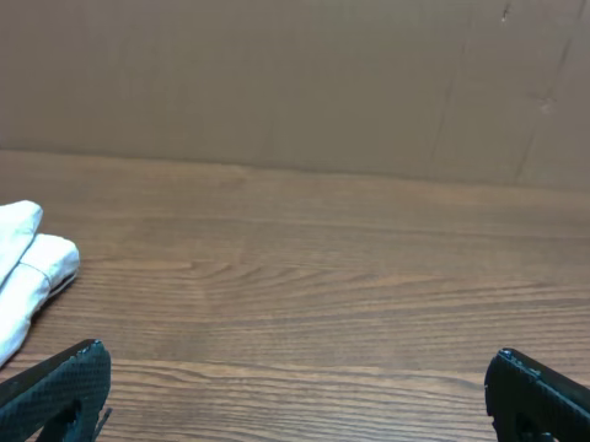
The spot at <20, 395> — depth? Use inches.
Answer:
About 2.6 in from the camera.
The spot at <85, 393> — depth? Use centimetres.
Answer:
About 8.6 cm.
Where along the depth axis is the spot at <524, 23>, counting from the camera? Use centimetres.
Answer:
Roughly 51.5 cm.
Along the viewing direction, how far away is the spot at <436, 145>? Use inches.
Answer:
Maybe 23.7 in.
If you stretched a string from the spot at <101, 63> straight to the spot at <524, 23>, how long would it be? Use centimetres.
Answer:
It's about 56.9 cm.
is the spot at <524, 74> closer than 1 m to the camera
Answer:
yes
